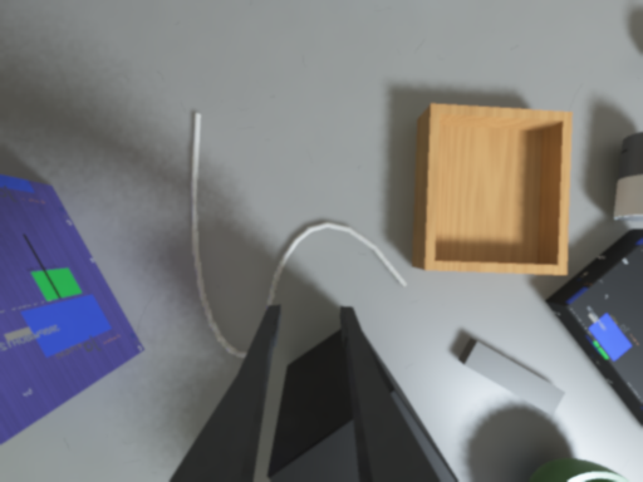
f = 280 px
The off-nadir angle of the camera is 2 deg.
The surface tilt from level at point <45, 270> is 90 deg.
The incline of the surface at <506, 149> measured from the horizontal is 0 deg.
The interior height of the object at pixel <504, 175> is 0.7 in.
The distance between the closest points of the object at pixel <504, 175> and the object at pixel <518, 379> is 2.1 in.
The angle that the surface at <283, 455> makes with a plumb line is 0 deg.
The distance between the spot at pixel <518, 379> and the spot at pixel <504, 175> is 6.0 in.
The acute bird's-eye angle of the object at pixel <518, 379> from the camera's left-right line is 30 deg.
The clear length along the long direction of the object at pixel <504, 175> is 3.9 in.
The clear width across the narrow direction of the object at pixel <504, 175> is 3.4 in.
